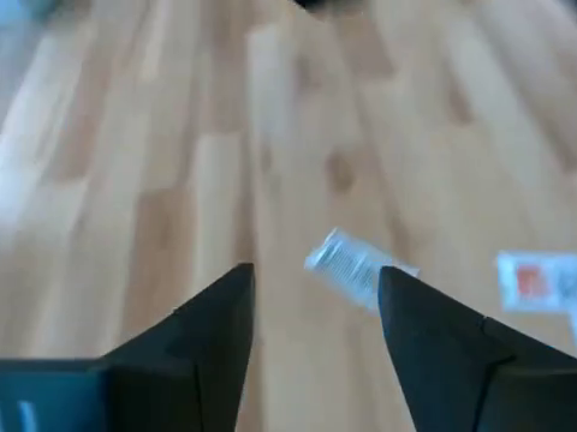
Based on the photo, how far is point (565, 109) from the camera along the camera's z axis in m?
0.302

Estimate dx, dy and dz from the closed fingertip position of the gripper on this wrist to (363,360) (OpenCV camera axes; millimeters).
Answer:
(32, 61, 106)

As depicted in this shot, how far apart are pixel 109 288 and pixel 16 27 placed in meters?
0.373

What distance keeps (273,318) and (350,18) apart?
314 millimetres

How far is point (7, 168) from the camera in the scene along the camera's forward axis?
31.9 cm

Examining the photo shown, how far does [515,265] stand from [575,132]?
0.431ft

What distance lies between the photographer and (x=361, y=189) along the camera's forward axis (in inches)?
10.96

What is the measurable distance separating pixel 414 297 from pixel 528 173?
0.795ft

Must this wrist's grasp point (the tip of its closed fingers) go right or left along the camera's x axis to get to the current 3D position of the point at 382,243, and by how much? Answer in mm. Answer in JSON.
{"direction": "right", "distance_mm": 51}

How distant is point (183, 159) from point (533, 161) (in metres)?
0.262

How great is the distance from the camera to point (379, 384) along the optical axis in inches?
8.21

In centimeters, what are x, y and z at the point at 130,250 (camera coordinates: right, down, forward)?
(-10.9, 2.4, 26.8)

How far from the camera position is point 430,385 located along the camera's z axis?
0.250 feet

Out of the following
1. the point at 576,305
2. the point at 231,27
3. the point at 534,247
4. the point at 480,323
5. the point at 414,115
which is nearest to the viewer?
the point at 480,323

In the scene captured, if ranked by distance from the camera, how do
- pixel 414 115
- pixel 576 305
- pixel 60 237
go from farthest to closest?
pixel 414 115 → pixel 60 237 → pixel 576 305

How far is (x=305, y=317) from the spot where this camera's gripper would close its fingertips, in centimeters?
12.9

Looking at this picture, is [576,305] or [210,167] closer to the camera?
[576,305]

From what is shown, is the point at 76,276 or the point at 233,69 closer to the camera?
the point at 76,276

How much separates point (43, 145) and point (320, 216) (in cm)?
24.7

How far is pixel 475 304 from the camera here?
0.227m

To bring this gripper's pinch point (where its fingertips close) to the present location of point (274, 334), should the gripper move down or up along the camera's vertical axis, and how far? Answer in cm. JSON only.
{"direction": "down", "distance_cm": 4.9}

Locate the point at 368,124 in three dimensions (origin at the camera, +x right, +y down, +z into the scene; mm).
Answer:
(64, -73, 312)

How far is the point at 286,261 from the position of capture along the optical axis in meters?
0.253

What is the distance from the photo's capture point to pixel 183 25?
41.1cm

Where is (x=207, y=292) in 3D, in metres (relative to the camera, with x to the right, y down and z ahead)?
(-0.018, 0.017, 0.085)

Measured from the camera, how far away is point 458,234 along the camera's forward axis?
0.253 meters

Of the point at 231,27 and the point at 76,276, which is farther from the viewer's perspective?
the point at 231,27
